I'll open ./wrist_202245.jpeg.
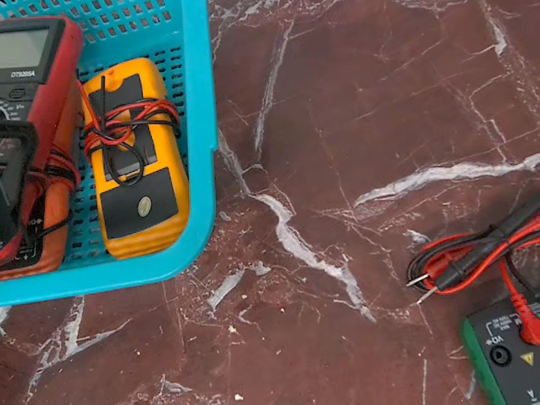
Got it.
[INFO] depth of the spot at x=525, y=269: 30 centimetres
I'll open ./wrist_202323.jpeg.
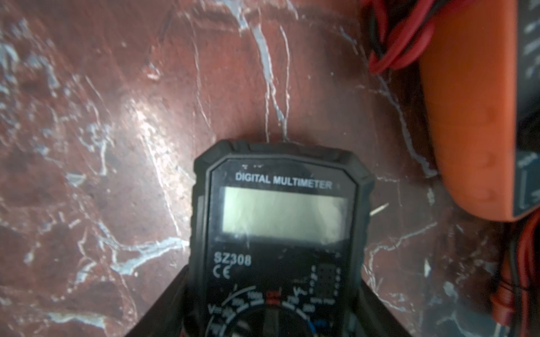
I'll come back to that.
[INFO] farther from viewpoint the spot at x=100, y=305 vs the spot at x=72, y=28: the spot at x=100, y=305
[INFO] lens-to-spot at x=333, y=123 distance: 9 centimetres
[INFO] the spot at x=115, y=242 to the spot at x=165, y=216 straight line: 3 centimetres
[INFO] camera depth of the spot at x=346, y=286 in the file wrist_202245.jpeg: 32 centimetres
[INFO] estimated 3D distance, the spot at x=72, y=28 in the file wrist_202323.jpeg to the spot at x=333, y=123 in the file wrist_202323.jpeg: 12 centimetres
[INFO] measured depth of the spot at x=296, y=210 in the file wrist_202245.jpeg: 34 centimetres
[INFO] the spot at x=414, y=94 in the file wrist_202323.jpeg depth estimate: 9 centimetres
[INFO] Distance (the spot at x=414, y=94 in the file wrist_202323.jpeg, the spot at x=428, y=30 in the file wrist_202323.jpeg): 4 centimetres
